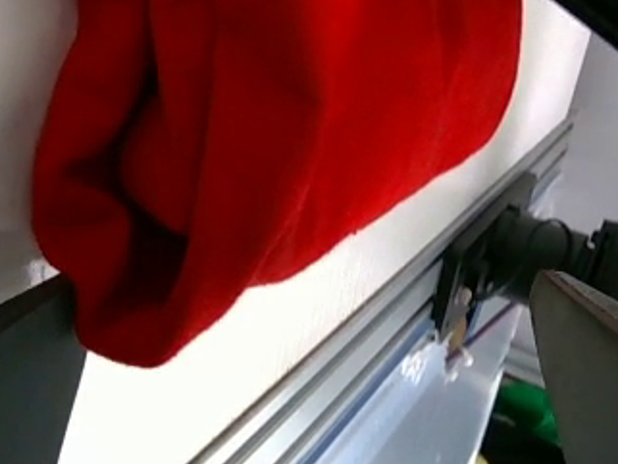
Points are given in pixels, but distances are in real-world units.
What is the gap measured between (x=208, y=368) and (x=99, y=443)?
46 mm

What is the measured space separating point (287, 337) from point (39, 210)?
15.2 centimetres

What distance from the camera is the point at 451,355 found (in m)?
0.559

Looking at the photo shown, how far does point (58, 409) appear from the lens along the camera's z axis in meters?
0.135

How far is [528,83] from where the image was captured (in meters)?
0.531

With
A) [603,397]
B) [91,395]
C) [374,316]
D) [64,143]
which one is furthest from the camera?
[374,316]

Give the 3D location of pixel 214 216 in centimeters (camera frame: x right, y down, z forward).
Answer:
(-1.6, -0.3, 12.8)

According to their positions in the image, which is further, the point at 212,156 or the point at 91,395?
the point at 91,395

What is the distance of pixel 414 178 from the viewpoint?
0.205 meters

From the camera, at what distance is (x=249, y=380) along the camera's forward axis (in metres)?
0.263

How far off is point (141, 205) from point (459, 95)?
0.107 meters

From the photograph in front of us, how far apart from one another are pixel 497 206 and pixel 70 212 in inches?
16.99

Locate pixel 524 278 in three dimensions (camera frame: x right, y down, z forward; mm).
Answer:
(146, 32, 522)

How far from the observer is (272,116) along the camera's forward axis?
0.125 m

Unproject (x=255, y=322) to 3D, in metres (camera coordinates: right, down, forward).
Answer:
(-0.019, 0.030, 0.252)

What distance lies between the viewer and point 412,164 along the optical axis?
19.5 centimetres

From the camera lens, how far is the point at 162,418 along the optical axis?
21.7cm

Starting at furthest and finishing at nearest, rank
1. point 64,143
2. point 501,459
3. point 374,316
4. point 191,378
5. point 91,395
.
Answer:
1. point 501,459
2. point 374,316
3. point 191,378
4. point 91,395
5. point 64,143

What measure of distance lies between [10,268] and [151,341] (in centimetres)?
3.1

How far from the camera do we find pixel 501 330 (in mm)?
777

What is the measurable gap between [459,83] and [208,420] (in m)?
0.130

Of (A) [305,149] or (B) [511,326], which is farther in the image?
(B) [511,326]
